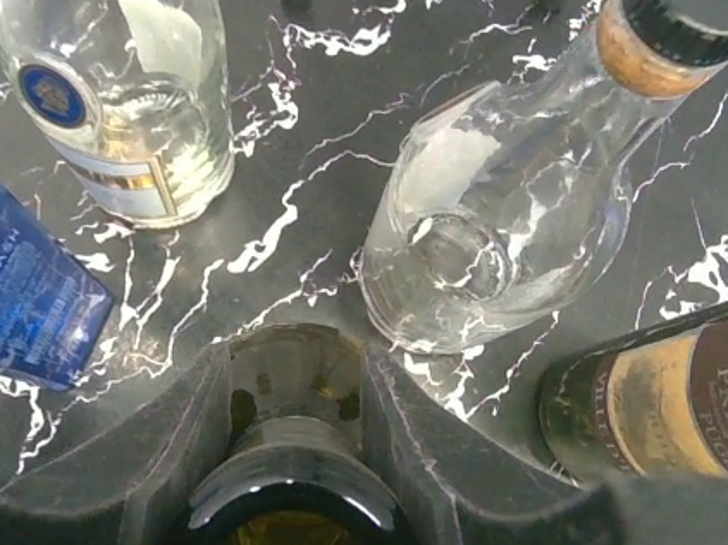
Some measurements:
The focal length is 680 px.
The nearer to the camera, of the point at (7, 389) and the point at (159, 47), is the point at (159, 47).
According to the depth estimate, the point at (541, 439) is 15 inches from the camera.
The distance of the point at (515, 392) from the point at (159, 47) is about 10 inches.
